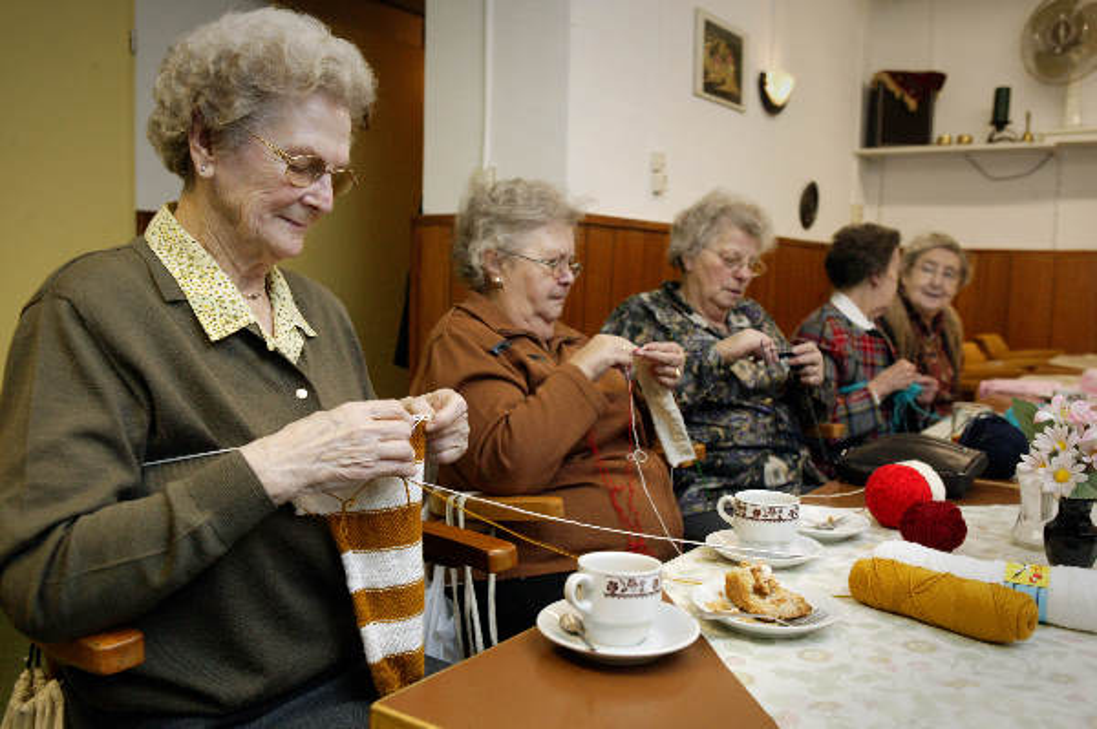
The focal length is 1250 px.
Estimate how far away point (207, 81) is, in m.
1.559
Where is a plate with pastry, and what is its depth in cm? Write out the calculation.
Pixel: (763, 603)
Opposite edges: (693, 591), (838, 618)
Apparent span = √((838 - 693)² + (618 - 591)²) = 147 px
Real span ≈ 16.2 cm
Distance from the camera = focal length × real span / apparent span = 1250 × 16.2 / 147 = 137.8 cm
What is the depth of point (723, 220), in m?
2.814
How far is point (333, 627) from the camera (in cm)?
159.8
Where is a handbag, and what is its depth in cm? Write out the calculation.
Pixel: (915, 450)
Opposite edges: (840, 455), (986, 464)
Apparent span = √((986 - 840)² + (464 - 455)²) = 146 px
Real span ≈ 23.5 cm
Distance from the camera = focal length × real span / apparent span = 1250 × 23.5 / 146 = 201.2 cm
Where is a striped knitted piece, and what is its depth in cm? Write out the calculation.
Pixel: (383, 565)
Opposite edges: (372, 481), (397, 686)
Apparent span = √((397 - 372)² + (686 - 481)²) = 207 px
Real span ≈ 25.6 cm
Distance from the camera = focal length × real span / apparent span = 1250 × 25.6 / 207 = 154.6 cm
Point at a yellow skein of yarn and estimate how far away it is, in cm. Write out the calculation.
Pixel: (944, 600)
Opposite edges: (851, 576), (1035, 623)
Apparent span = √((1035 - 851)² + (623 - 576)²) = 190 px
Real span ≈ 20.7 cm
Distance from the camera = focal length × real span / apparent span = 1250 × 20.7 / 190 = 136.2 cm
